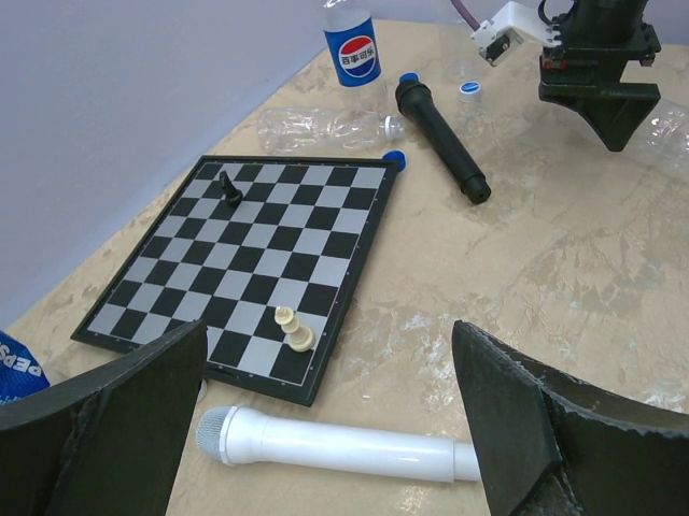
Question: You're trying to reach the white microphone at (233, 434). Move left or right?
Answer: left

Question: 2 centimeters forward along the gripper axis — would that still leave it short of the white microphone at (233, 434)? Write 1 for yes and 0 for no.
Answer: 1

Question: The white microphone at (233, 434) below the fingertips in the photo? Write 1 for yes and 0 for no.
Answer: 1

